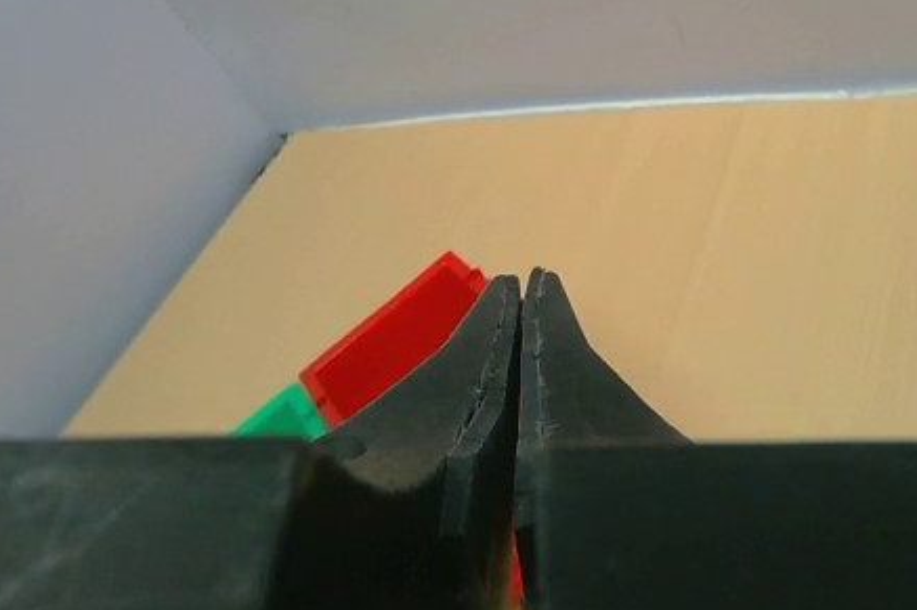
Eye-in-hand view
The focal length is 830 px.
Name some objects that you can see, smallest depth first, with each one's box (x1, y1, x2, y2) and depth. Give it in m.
1. green plastic block: [235, 382, 327, 440], 0.483 m
2. red plastic block: [300, 252, 487, 428], 0.509 m

